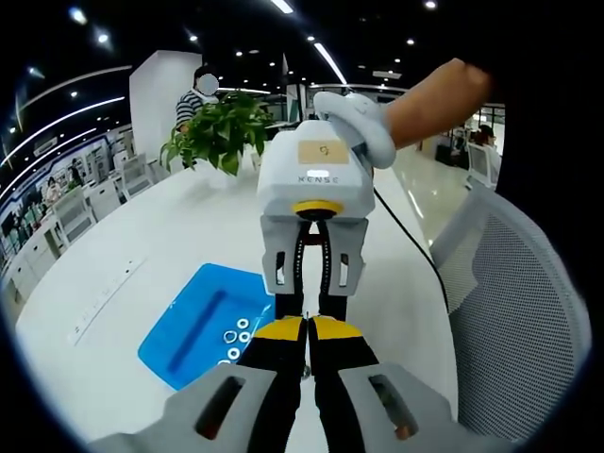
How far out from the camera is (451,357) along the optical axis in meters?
0.16

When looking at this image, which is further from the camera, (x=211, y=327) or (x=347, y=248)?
(x=211, y=327)

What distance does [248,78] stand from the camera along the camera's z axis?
3.94 metres

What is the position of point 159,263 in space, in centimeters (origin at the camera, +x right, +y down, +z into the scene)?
(-30.5, 7.4, 32.5)

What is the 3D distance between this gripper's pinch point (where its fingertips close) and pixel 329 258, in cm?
5.4

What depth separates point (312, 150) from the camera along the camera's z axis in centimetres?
9.4

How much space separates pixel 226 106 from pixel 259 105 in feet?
0.36

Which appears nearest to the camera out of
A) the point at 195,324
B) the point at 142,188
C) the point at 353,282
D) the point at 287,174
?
the point at 287,174

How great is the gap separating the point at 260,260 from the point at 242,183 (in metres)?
0.44

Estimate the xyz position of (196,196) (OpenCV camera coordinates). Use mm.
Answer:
(-386, -109, 621)

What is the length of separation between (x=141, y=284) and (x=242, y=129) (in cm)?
49.5

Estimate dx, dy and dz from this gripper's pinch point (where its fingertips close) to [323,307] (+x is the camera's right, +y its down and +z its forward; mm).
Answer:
(10, 4, 33)

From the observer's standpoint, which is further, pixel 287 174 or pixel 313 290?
pixel 313 290

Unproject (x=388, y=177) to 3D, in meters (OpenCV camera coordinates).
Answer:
(0.306, -0.186, 0.687)

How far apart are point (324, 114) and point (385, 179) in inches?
24.99

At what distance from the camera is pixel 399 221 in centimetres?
42.6

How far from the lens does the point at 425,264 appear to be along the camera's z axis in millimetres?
301

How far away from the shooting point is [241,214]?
1.581 feet

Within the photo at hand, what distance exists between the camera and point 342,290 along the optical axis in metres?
0.15

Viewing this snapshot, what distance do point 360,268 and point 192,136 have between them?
0.61 m

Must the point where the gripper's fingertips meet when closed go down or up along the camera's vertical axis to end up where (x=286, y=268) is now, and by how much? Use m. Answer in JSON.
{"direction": "up", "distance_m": 0.027}

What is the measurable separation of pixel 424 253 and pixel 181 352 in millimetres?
416

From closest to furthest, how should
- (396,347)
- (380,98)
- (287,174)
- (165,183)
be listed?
(287,174) < (396,347) < (165,183) < (380,98)

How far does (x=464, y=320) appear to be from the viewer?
22.4 cm

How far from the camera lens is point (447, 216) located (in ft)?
6.82

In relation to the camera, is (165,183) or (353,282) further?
(165,183)

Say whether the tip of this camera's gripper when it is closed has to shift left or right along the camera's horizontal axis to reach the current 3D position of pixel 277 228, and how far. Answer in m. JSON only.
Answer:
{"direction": "left", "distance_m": 0.026}
